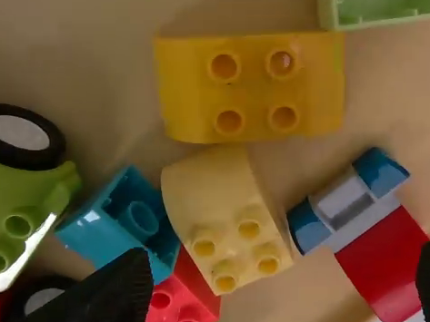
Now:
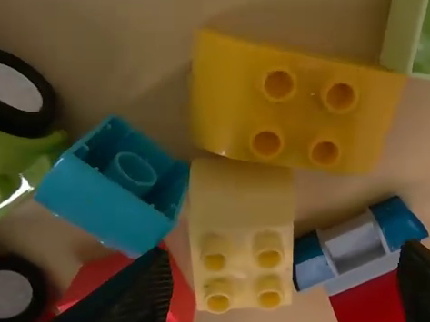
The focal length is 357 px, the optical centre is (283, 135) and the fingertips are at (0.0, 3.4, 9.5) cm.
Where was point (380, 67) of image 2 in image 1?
[317, 29]
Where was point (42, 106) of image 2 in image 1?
[49, 143]
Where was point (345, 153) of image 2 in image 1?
[303, 114]
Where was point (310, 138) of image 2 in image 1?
[266, 107]
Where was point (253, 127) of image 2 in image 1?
[213, 110]
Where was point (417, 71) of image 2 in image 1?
[344, 23]
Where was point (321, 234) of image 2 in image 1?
[312, 198]
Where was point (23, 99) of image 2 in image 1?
[33, 140]
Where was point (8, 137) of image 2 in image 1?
[28, 173]
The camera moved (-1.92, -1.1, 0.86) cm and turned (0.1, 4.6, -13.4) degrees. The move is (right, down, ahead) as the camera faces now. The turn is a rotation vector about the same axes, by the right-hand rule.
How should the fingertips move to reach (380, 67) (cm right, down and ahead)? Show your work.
In image 1: (317, 29)
Lens distortion: small
Without the rotation = (317, 29) rotated by (-0.1, -4.6, 13.4) degrees = (312, 38)
Disparity in x = 312 − 380 = -68 px
Pixels from centre = 312 − 283 = 29 px
Depth = (focal length × move right − pixels from centre × move ahead) / disparity = (357 × (-1.92) − 29 × 0.86) / (-68) = (-685.44 − 24.94) / (-68) = -710.38 / (-68) = 10.4 cm
Right of the camera = (x − centre x) × depth / focal length = (380 − 283) × 10.4 / 357 = 2.8 cm
Down from the camera = (y − centre y) × depth / focal length = (67 − 135) × 10.4 / 357 = -2.0 cm
From the fingertips = (right, down, depth) − fingertips = (2.8, -2.0, 10.4) − (0.0, 3.4, 9.5) = (2.8, -5.4, 0.9) cm
Would the fingertips close on that exact spot? no
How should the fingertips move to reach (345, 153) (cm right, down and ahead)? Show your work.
In image 1: (303, 114)
Lens distortion: small
Without the rotation = (303, 114) rotated by (-0.1, -4.6, 13.4) degrees = (279, 117)
Disparity in x = 279 − 345 = -66 px
Pixels from centre = 279 − 283 = -4 px
Depth = (focal length × move right − pixels from centre × move ahead) / disparity = (357 × (-1.92) − (-4) × 0.86) / (-66) = (-685.44 − (-3.44)) / (-66) = -682 / (-66) = 10.3 cm
Right of the camera = (x − centre x) × depth / focal length = (345 − 283) × 10.3 / 357 = 1.8 cm
Down from the camera = (y − centre y) × depth / focal length = (153 − 135) × 10.3 / 357 = 0.5 cm
From the fingertips = (right, down, depth) − fingertips = (1.8, 0.5, 10.3) − (0.0, 3.4, 9.5) = (1.8, -2.9, 0.8) cm
Would the fingertips close on that exact spot? no
